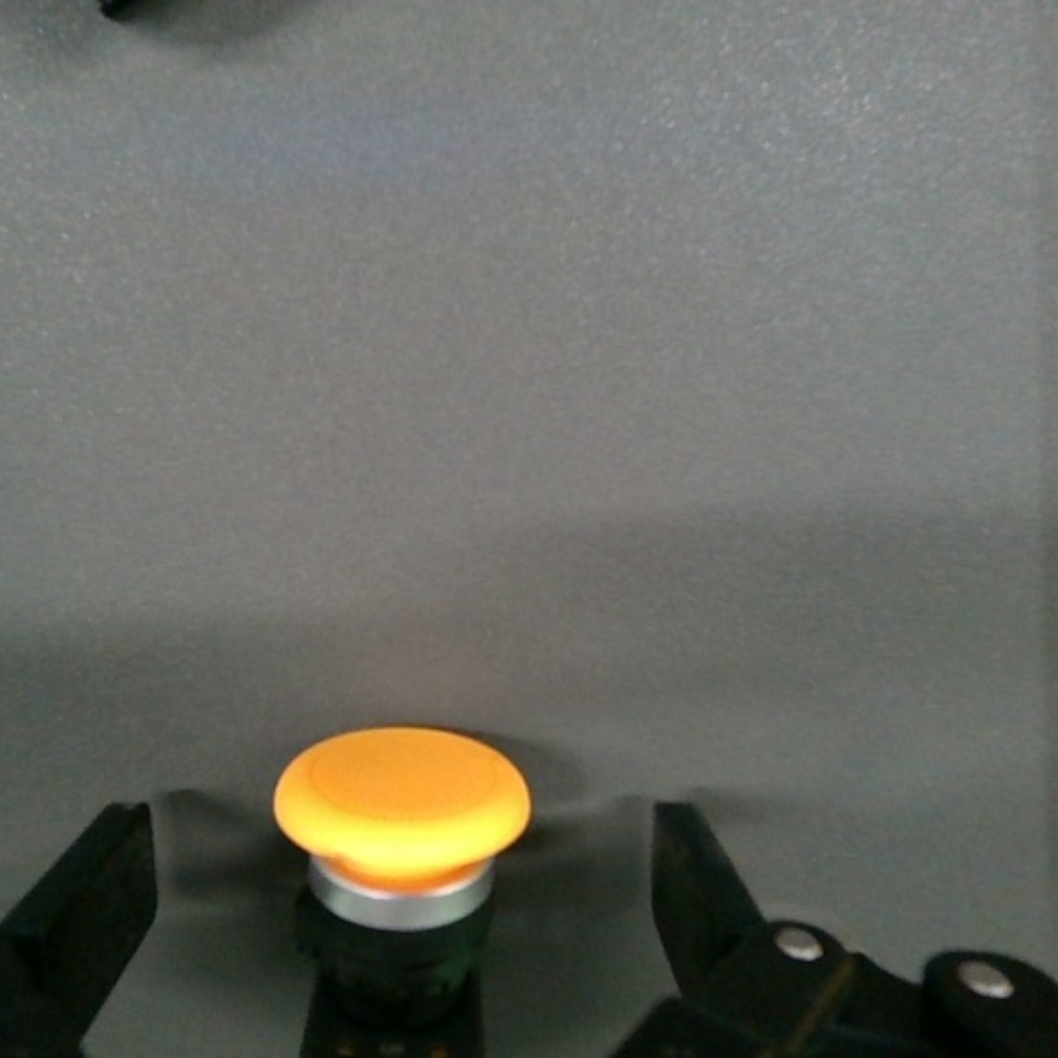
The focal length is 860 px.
I'm about to grab the yellow button at x=400, y=805. How wide is it? [metres] 0.04
i need the depth for the yellow button at x=400, y=805
[metres] 0.13
